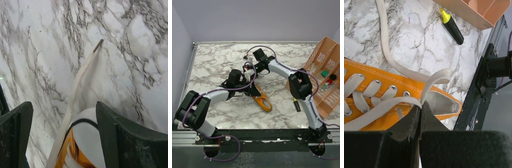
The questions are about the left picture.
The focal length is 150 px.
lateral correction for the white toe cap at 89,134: right
